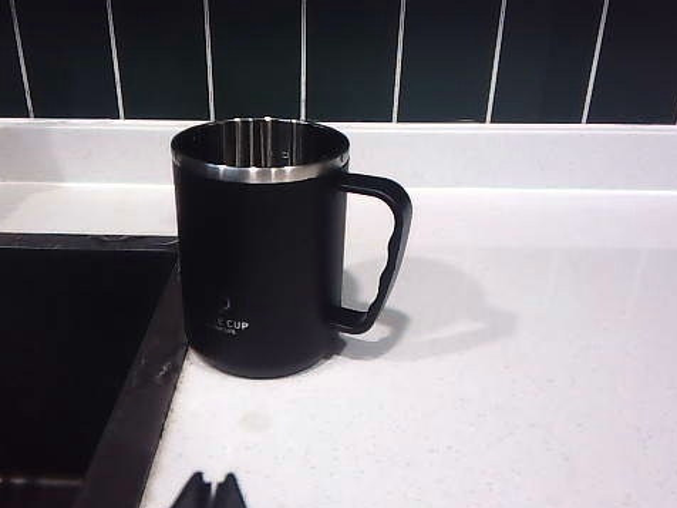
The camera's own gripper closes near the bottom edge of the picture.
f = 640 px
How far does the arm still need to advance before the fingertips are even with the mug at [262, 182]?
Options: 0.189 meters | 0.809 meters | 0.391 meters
0.189 meters
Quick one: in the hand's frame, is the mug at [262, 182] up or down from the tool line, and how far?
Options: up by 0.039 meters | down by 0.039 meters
down by 0.039 meters
